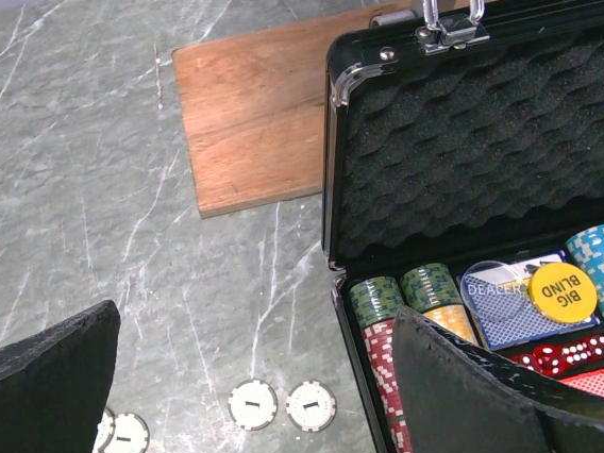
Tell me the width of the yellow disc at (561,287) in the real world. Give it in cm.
roughly 5.2 cm
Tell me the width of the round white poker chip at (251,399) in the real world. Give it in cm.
roughly 4.0 cm
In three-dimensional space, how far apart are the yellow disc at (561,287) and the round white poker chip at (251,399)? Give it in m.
I get 0.264 m.
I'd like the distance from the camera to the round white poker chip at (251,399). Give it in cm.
Around 37.7 cm.
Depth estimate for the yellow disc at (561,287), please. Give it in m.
It's 0.360 m away.
